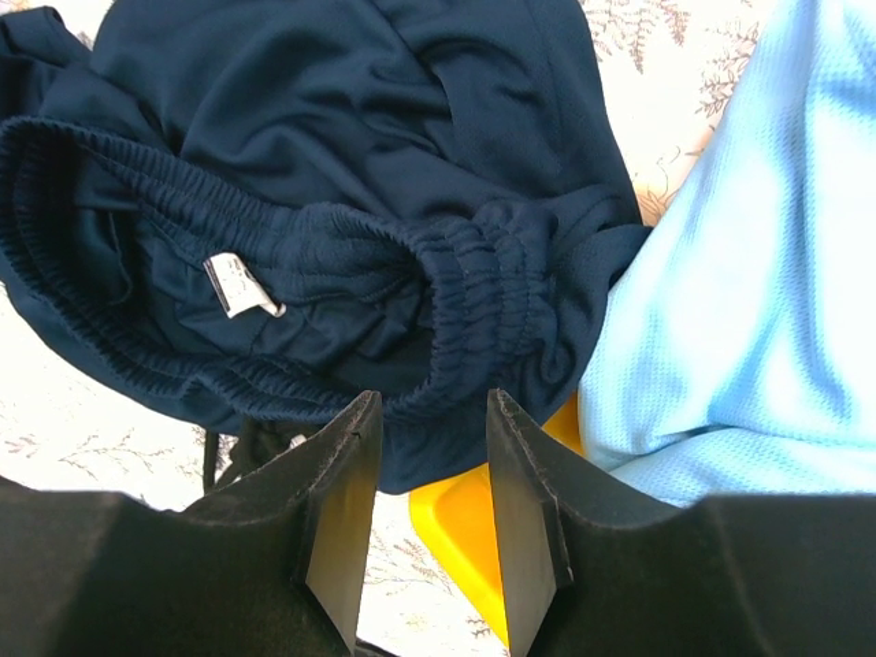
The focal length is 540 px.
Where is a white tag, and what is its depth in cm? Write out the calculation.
Pixel: (238, 290)
Opposite edges: (223, 307), (254, 277)
Apparent span = √((254 − 223)² + (307 − 277)²) = 43 px
True span ≈ 2.0 cm
Depth = focal length × true span ÷ apparent span = 540 × 2.0 ÷ 43 = 25.1 cm
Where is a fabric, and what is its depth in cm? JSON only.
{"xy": [728, 382], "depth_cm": 17.5}
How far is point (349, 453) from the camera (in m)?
0.098
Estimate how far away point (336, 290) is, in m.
0.243
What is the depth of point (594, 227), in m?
0.205
